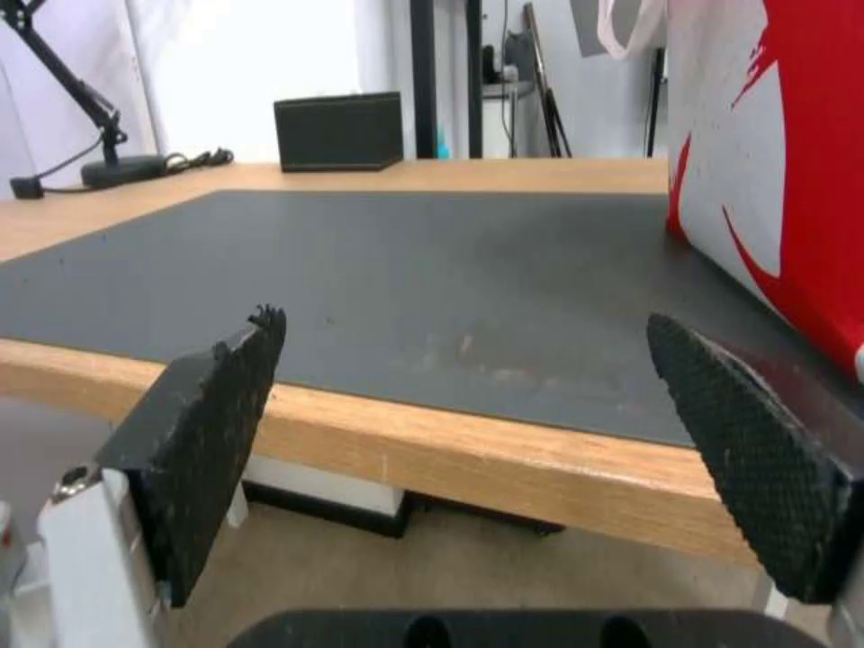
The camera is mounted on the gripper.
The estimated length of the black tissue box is 0.224 meters.
